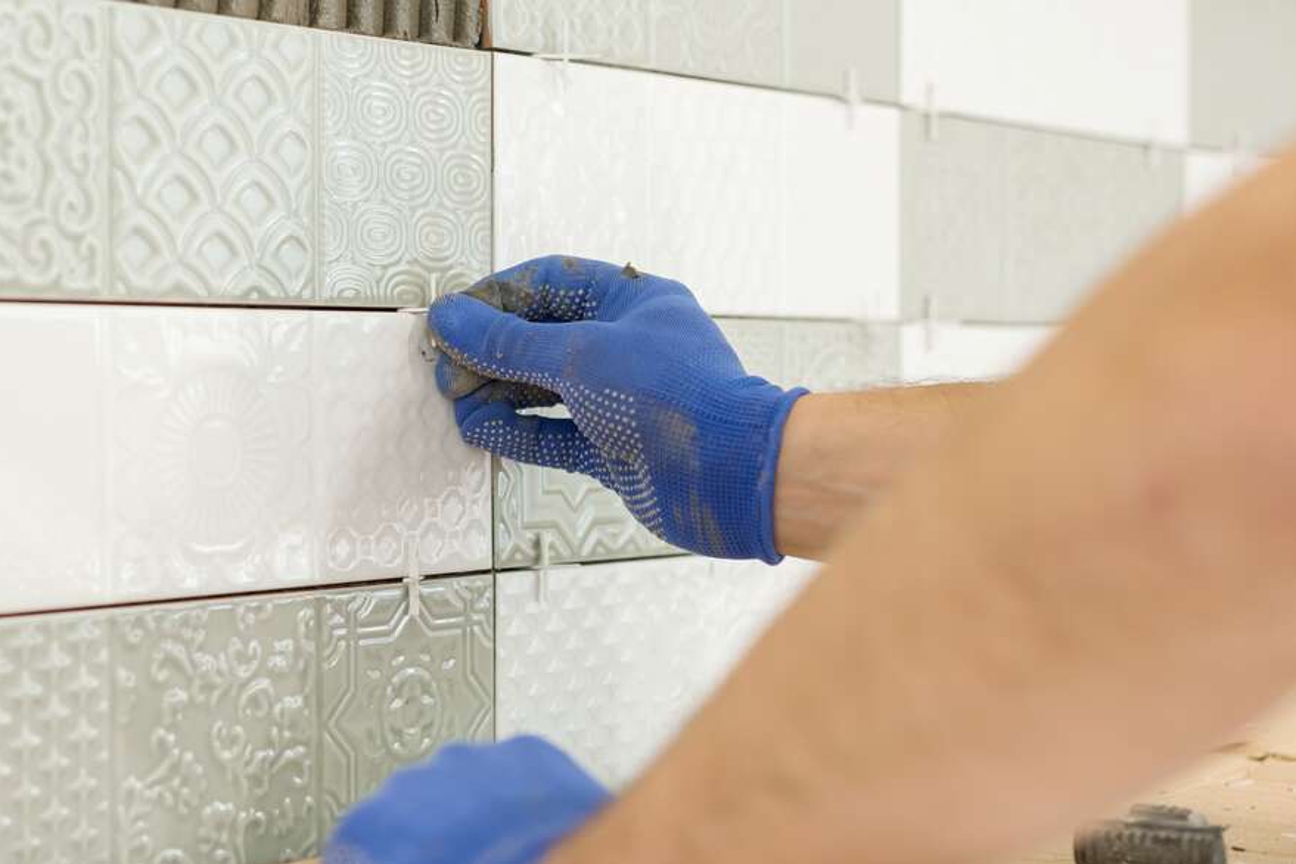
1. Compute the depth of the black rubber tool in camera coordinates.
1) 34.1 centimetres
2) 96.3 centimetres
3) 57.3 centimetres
2
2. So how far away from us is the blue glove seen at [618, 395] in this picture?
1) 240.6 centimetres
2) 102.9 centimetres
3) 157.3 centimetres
2
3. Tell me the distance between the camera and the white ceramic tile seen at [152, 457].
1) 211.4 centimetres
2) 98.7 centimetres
2
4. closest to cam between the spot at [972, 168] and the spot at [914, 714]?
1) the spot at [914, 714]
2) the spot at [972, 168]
1
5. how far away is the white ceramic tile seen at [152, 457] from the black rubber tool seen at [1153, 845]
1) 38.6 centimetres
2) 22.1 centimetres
1
